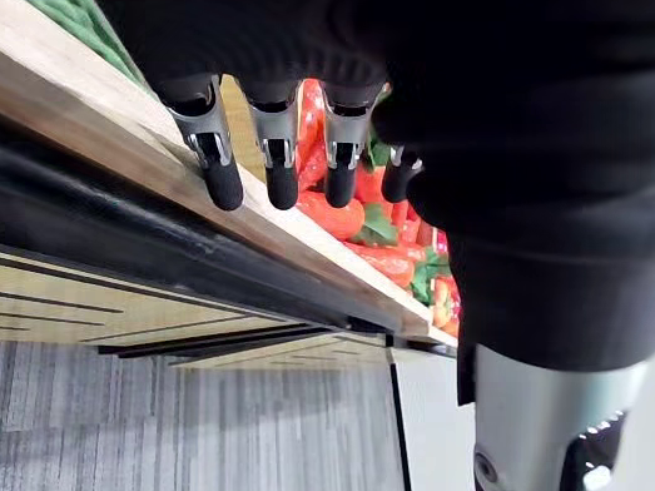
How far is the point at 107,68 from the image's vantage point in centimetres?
13.0

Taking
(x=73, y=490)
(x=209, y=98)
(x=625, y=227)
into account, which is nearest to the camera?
(x=625, y=227)

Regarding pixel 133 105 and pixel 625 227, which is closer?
pixel 625 227

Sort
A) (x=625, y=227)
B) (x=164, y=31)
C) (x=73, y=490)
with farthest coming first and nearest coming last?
(x=73, y=490) → (x=164, y=31) → (x=625, y=227)

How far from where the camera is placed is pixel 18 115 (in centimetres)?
10.4

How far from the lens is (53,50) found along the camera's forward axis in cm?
10.9

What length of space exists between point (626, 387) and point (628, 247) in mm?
29

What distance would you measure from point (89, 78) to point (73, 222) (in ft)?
0.140

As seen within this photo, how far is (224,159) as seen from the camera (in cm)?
14.2

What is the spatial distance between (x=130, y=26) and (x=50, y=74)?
0.151 ft

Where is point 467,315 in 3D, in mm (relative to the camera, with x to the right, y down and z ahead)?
(27, 13, 71)

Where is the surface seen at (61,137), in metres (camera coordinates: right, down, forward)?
(-0.073, -0.030, 0.111)

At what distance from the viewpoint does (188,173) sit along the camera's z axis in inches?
5.79

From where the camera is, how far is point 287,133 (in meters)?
0.141

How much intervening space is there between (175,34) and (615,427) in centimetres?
10.8

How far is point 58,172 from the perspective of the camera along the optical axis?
0.372 feet

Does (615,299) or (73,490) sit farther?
(73,490)

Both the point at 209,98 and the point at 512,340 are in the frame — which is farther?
the point at 209,98

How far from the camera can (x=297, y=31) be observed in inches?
2.62

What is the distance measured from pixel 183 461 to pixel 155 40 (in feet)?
3.324

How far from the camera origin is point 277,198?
17.5cm

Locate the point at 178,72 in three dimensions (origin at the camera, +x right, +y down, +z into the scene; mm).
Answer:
(-33, -39, 90)

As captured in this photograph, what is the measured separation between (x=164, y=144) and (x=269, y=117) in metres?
0.040
